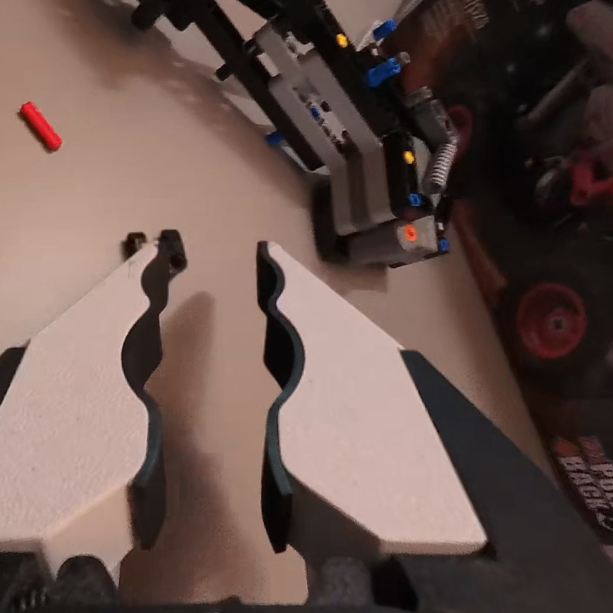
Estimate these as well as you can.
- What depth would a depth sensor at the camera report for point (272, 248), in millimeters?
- about 127 mm
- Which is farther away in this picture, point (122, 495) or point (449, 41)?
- point (449, 41)
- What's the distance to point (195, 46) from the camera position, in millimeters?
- about 194 mm
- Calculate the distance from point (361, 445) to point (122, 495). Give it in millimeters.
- about 35 mm
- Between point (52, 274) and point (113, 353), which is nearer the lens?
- point (113, 353)
